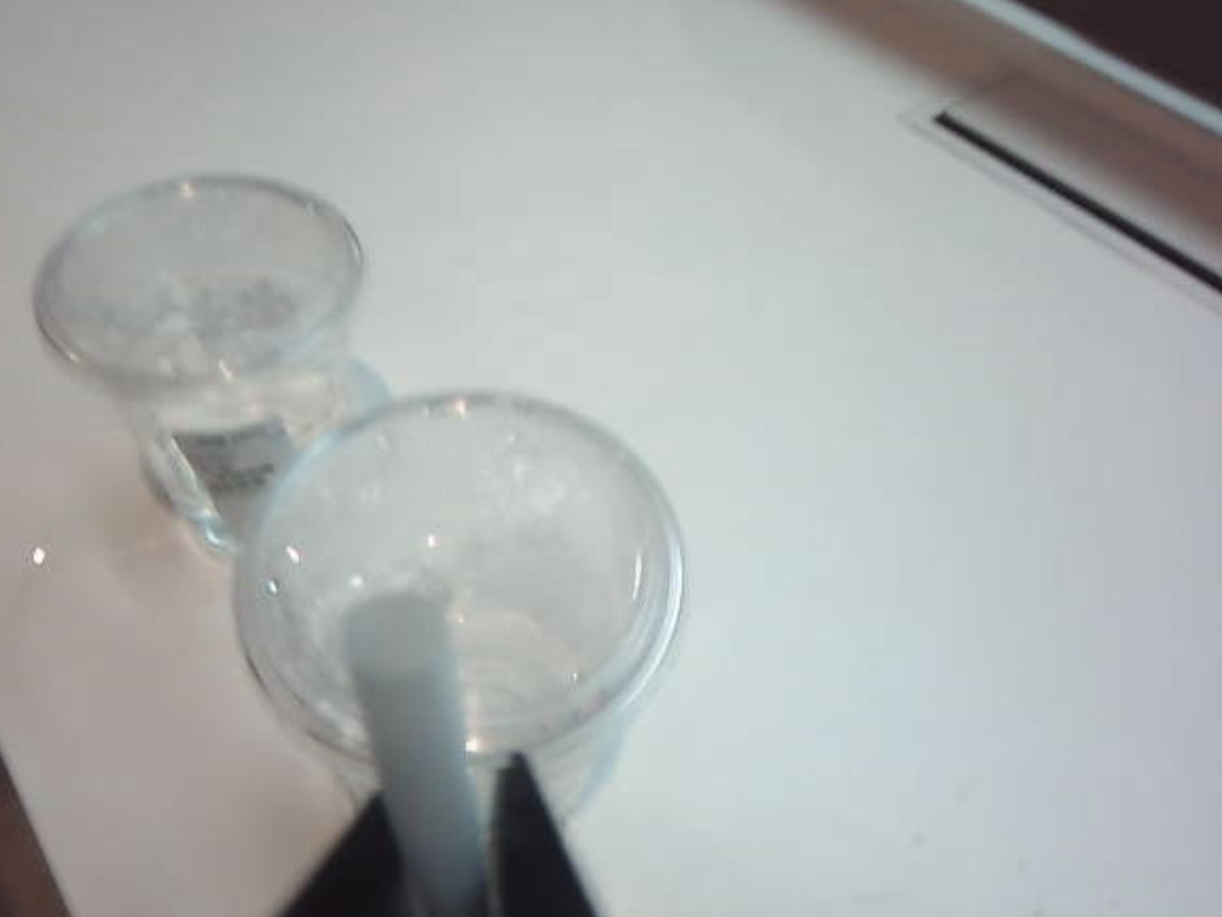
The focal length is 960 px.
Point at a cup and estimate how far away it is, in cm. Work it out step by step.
Pixel: (198, 293)
Opposite edges: (122, 410), (355, 237)
Span in the image = √((355 - 122)² + (410 - 237)²) = 290 px
Real span ≈ 8.7 cm
Depth = focal length · real span / span in the image = 960 · 8.7 / 290 = 28.8 cm
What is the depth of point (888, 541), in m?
0.385
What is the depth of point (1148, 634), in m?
0.363
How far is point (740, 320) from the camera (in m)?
0.464
